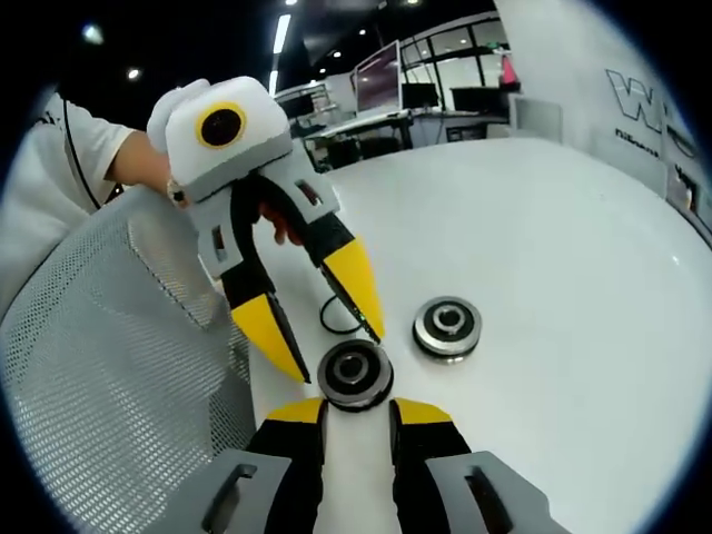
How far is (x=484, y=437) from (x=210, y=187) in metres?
0.212

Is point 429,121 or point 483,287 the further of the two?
point 429,121

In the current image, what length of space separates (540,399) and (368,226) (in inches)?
9.77

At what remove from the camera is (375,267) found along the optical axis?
8.51 inches

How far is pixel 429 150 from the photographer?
1.798 ft

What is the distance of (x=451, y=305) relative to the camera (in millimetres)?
140

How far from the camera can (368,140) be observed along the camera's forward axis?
250.8cm

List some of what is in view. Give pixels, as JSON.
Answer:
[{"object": "loose black rubber ring", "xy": [339, 317]}]

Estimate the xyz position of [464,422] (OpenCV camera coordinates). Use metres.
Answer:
(0.057, 0.075, 0.102)

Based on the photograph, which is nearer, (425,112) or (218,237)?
(218,237)

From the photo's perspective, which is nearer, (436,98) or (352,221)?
(352,221)

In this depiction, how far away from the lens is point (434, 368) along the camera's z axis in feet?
0.432

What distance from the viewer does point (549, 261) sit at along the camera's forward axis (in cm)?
16.9

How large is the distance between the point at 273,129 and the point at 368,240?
0.530 feet

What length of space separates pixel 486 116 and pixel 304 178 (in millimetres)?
2409

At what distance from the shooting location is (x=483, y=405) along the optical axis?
0.346 ft

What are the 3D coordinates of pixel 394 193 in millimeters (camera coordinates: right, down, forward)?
(55, -140, 344)

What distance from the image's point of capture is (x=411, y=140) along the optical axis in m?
0.722
